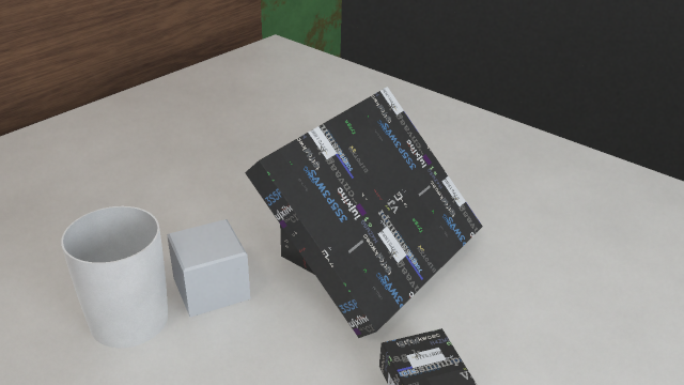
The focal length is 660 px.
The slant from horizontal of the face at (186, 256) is 1 degree.
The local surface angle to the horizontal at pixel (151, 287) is 88 degrees.
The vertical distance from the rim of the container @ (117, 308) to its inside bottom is 6.6 centimetres.
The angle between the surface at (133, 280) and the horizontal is 88 degrees.
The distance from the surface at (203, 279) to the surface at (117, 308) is 5.5 centimetres.
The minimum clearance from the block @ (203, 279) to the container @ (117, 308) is 0.9 centimetres.
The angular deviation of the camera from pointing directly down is 56 degrees.
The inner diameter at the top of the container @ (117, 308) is 5.3 centimetres.
